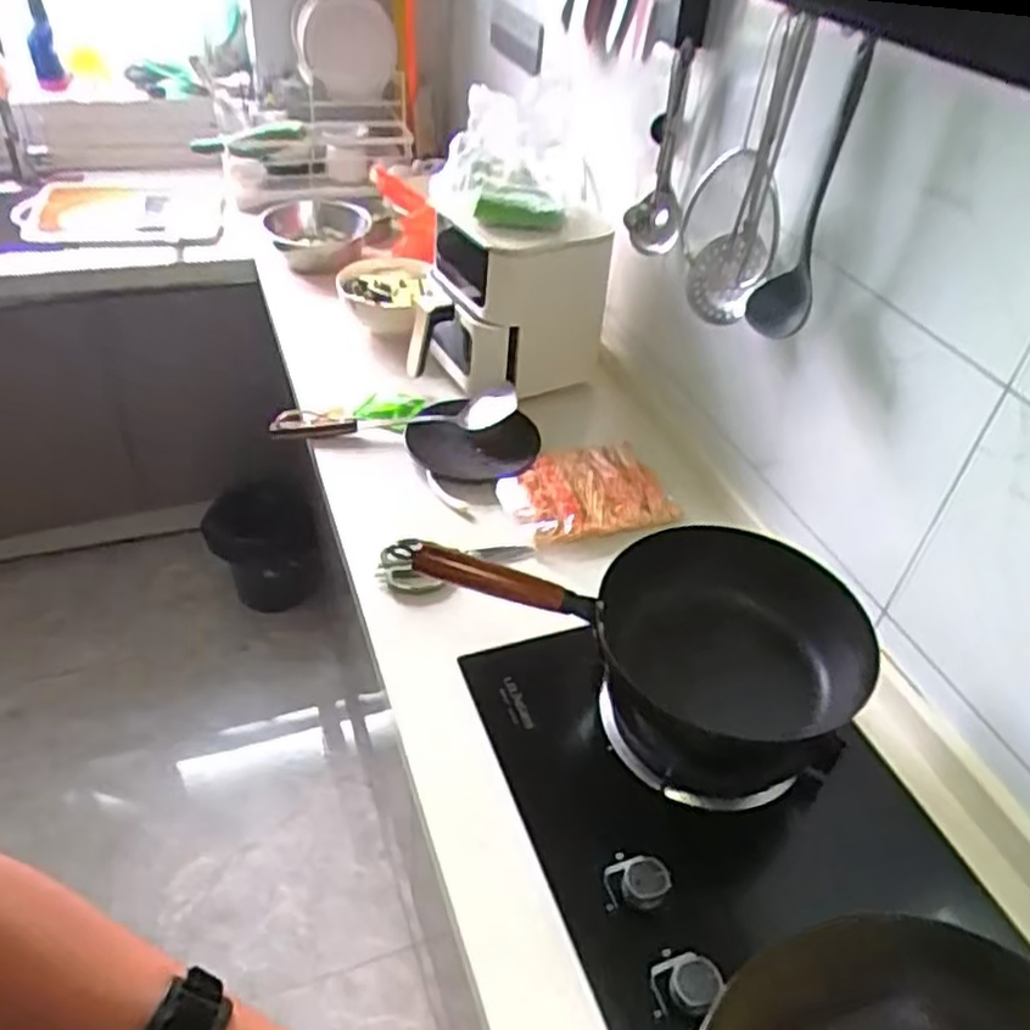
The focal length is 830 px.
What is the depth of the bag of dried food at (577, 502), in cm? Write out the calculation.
Edge pixels: (502, 508), (659, 480)
True span ≈ 23.8 cm
Span in the image = √((659 − 502)² + (508 − 480)²) = 159 px
Distance = focal length × true span / span in the image = 830 × 23.8 / 159 = 124.2 cm
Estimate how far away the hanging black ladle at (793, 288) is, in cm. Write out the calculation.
Edge pixels: (876, 37), (749, 326)
True span ≈ 35.9 cm
Span in the image = √((876 − 749)² + (326 − 37)²) = 316 px
Distance = focal length × true span / span in the image = 830 × 35.9 / 316 = 94.3 cm
